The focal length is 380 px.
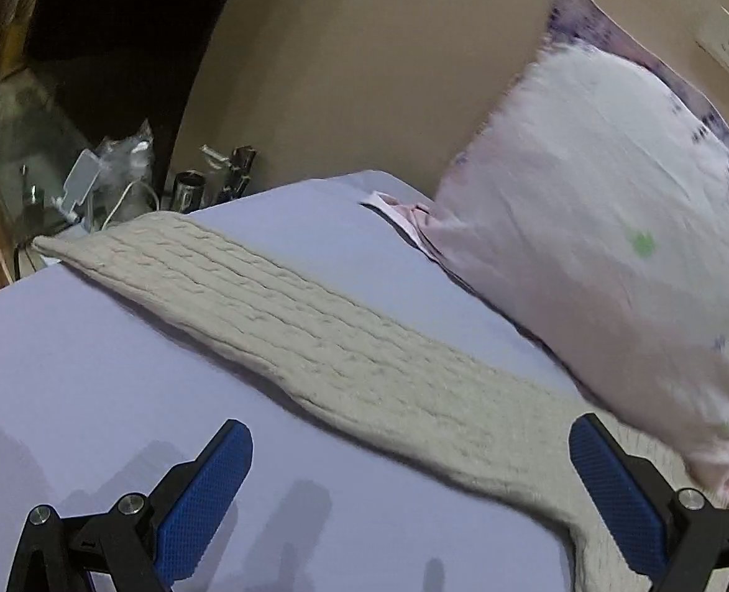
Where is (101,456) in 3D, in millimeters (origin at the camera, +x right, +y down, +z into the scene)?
(-109, 62, 119)

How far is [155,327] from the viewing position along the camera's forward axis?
0.585 feet

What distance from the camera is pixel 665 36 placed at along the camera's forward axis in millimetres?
294

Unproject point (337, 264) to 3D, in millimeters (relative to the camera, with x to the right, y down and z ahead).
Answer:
(-21, -24, 292)

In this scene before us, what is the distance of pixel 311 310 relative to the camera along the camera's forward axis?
0.227 m

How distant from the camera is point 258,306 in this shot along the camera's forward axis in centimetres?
20.8

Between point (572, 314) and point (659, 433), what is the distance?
0.180m

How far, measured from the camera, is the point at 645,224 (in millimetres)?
271

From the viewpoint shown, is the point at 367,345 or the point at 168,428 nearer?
the point at 168,428

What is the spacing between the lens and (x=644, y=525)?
5.4cm

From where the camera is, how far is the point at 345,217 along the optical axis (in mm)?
356

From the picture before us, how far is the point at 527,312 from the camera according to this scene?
0.335 m

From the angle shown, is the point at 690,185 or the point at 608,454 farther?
the point at 690,185

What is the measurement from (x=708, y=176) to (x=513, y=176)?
0.688ft

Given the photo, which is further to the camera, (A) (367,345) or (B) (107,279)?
(A) (367,345)

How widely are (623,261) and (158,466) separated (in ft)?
1.177

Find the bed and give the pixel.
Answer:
(40,379)

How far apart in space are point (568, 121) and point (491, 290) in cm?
18.3
